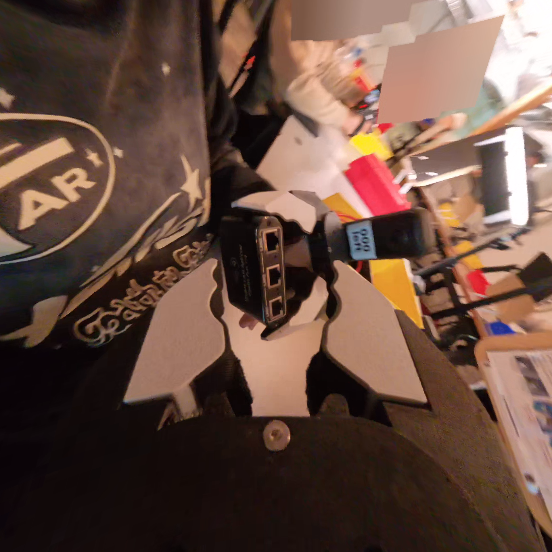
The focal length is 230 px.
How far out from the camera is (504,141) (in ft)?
2.308

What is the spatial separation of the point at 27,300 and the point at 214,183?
260 mm

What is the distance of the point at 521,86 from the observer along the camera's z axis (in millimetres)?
4042

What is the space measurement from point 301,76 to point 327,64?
195mm

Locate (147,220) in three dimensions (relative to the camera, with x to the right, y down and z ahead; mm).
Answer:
(-113, -49, 205)

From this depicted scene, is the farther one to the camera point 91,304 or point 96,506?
point 91,304

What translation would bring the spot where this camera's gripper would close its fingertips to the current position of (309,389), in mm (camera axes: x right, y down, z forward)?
(53, 185, 215)

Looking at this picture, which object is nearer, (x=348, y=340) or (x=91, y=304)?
(x=348, y=340)

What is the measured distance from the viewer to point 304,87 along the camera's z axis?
781 mm

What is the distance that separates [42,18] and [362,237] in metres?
0.256

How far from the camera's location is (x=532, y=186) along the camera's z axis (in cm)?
67.0

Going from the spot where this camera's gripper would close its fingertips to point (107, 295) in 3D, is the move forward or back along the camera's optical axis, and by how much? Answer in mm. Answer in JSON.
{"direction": "forward", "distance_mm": 79}

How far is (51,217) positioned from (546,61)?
6263mm

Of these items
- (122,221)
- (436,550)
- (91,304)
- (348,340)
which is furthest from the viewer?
(91,304)

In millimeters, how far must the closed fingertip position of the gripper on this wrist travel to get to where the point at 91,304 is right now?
188

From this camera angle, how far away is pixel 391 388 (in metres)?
0.064

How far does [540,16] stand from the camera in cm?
296.1

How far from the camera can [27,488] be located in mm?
179

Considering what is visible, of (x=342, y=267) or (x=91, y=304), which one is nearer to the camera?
(x=342, y=267)

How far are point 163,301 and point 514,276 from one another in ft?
7.951

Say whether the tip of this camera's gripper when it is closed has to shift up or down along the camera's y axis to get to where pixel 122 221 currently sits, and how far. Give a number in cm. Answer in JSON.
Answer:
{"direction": "up", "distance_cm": 3.4}

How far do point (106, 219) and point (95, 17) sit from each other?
4.54 inches

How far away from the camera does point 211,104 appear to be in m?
0.294

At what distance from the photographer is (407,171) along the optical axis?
3.772ft

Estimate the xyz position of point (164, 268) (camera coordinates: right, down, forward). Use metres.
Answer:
(-0.130, -0.009, 0.270)

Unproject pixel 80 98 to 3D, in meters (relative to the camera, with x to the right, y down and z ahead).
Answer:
(-0.113, -0.103, 0.134)

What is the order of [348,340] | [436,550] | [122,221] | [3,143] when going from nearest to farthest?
[436,550] → [348,340] → [3,143] → [122,221]
